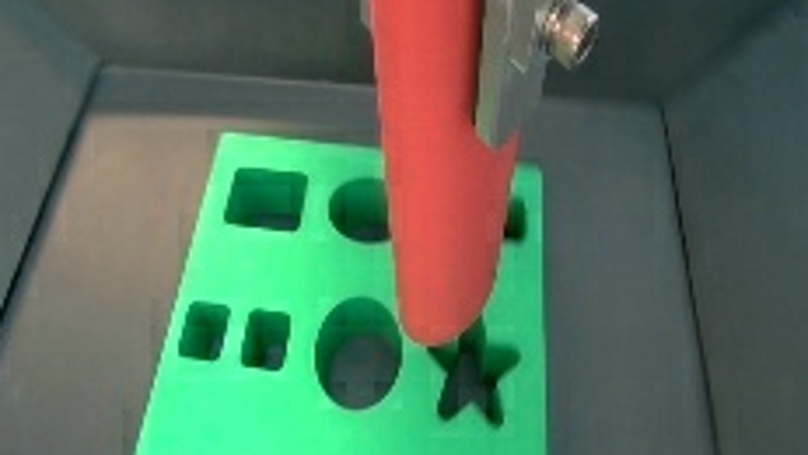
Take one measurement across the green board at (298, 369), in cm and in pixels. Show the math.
True span ≈ 22.8 cm
Edges: (159, 369), (543, 369)
Apparent span = 543 − 159 = 384 px
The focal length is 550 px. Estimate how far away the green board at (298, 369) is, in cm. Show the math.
Depth = focal length × true span / apparent span = 550 × 22.8 / 384 = 32.7 cm
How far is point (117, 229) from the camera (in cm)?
41.4
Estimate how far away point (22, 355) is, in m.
0.374
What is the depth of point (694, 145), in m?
0.429
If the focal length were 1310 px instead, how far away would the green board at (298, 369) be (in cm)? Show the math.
Depth = focal length × true span / apparent span = 1310 × 22.8 / 384 = 77.8 cm
